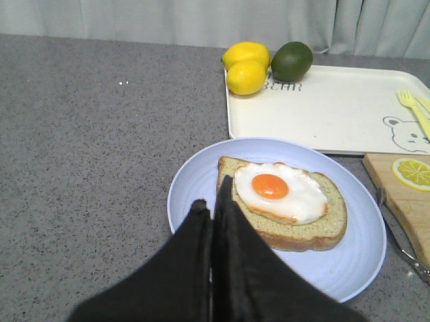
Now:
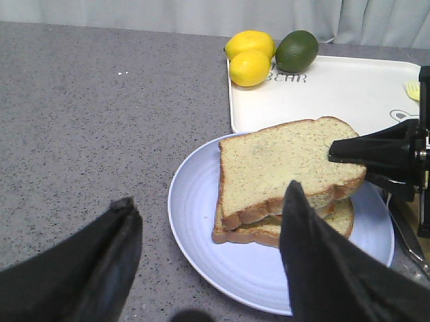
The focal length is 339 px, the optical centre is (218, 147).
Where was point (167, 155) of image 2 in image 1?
[166, 160]
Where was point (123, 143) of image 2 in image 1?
[124, 149]
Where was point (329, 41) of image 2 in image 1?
[324, 51]
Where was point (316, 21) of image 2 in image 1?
[310, 32]
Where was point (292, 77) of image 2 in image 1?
[288, 85]
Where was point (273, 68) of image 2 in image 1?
[269, 77]
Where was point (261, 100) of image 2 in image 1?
[257, 108]
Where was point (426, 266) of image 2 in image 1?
[417, 264]
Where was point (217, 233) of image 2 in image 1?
hidden
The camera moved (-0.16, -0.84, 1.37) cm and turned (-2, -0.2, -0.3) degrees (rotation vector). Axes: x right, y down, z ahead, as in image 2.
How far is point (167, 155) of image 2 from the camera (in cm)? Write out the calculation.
In image 1: (166, 160)
Lens distortion: small
With the camera's turn undone = (166, 160) rotated by (2, 0.2, 0.3) degrees = (167, 148)
Shift in y = 148 − 155 = -7 px, too small to triangulate
Depth by eye ≈ 42.6 cm
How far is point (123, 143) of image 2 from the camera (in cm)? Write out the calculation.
In image 1: (124, 149)
Lens distortion: small
With the camera's turn undone = (124, 149) rotated by (2, 0.2, 0.3) degrees = (125, 137)
Shift in y = 137 − 143 = -6 px, too small to triangulate
Depth by eye ≈ 43.6 cm
